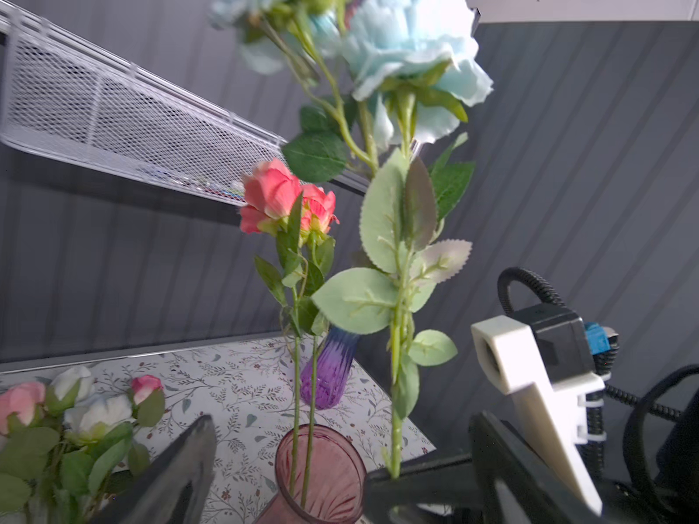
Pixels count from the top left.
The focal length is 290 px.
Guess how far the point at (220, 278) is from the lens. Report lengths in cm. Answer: 66.7 cm
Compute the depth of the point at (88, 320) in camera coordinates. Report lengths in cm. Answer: 52.5 cm
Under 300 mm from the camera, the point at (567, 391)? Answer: yep
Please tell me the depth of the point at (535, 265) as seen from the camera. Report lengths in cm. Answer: 66.2 cm
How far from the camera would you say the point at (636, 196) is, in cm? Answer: 56.4 cm
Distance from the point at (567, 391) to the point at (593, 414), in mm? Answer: 29 mm
